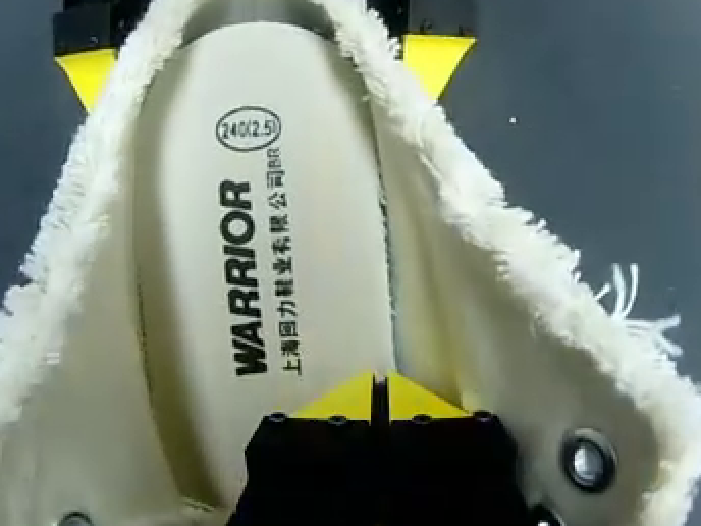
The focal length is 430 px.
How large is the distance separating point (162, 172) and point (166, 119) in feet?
0.04

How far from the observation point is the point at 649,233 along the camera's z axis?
0.480 feet

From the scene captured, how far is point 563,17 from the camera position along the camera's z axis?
142 millimetres

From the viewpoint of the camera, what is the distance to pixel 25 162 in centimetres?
12.1

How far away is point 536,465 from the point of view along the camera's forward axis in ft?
0.21

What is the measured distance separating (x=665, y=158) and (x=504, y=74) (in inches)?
3.38

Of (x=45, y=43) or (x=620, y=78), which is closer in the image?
(x=45, y=43)

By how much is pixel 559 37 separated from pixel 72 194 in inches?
6.81

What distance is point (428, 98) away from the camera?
81 millimetres

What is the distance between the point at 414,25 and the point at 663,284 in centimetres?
14.5

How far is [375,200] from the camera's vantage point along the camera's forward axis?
0.11 m

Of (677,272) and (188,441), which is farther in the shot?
(677,272)

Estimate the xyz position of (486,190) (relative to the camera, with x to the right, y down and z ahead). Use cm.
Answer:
(2.3, -1.2, 6.9)

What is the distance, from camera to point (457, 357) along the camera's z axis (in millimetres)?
93

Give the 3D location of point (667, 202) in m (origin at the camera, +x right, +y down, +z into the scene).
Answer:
(0.136, -0.023, 0.148)

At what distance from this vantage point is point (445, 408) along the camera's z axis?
88 mm

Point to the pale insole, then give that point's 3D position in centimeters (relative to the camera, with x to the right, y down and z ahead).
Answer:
(261, 249), at (-2.2, -0.3, 10.7)
